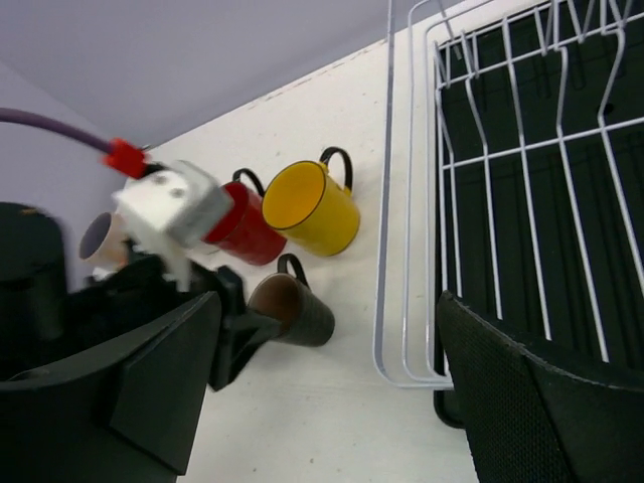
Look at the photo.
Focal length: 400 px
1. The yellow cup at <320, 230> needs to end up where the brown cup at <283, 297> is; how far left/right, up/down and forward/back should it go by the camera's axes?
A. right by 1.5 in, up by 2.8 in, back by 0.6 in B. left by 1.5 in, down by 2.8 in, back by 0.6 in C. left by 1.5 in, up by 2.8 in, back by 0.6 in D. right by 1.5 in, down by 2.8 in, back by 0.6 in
B
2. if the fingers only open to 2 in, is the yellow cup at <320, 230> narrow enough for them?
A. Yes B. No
B
